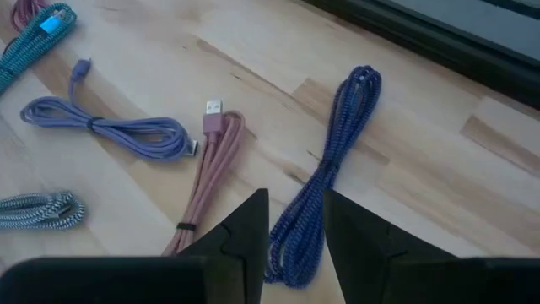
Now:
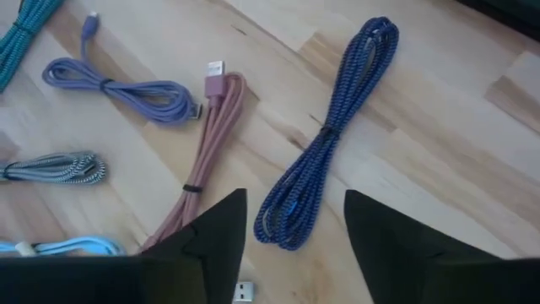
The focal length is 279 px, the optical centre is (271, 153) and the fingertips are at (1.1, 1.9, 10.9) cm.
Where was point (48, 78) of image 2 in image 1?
[27, 117]
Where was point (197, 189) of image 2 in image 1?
[193, 227]
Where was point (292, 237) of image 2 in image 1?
[299, 274]
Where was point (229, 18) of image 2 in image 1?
[225, 65]
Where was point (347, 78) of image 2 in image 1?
[342, 115]
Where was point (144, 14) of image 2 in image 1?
[139, 60]
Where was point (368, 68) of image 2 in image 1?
[358, 108]
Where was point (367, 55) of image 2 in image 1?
[357, 98]
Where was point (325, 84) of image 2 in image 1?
[319, 122]
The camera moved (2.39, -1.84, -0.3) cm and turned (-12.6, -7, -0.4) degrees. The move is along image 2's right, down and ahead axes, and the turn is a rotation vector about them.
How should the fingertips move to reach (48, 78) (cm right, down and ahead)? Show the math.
Same point in image 1: (27, 117)
Lens distortion: small
Corrected for the turn = (27, 117) rotated by (12.6, 7, 0.4) degrees = (72, 57)
Disparity in x = 72 − 48 = 24 px
Pixels from centre = 72 − 271 = -199 px
Depth = (focal length × move right − pixels from centre × move ahead) / disparity = (279 × 2.39 − (-199) × (-0.3)) / 24 = (666.81 − 59.7) / 24 = 607.11 / 24 = 25.3 cm
Right of the camera ≈ -20.5 cm
Down from the camera ≈ -6.9 cm
From the fingertips = (right, down, depth) − fingertips = (-20.5, -6.9, 25.3) − (1.1, 1.9, 10.9) = (-21.6, -8.8, 14.4) cm
Is that point where the fingertips would close? no
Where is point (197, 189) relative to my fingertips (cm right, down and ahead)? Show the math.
Same point in image 1: (193, 227)
Lens distortion: small
Corrected for the turn = (193, 227) rotated by (12.6, 7, 0.4) degrees = (230, 162)
Disparity in x = 230 − 197 = 33 px
Pixels from centre = 230 − 271 = -41 px
Depth = (focal length × move right − pixels from centre × move ahead) / disparity = (279 × 2.39 − (-41) × (-0.3)) / 33 = (666.81 − 12.3) / 33 = 654.51 / 33 = 19.8 cm
Right of the camera = (x − centre x) × depth / focal length = (197 − 271) × 19.8 / 279 = -5.3 cm
Down from the camera = (y − centre y) × depth / focal length = (189 − 153) × 19.8 / 279 = 2.6 cm
From the fingertips = (right, down, depth) − fingertips = (-5.3, 2.6, 19.8) − (1.1, 1.9, 10.9) = (-6.4, 0.7, 8.9) cm
Is that point where the fingertips would close? no
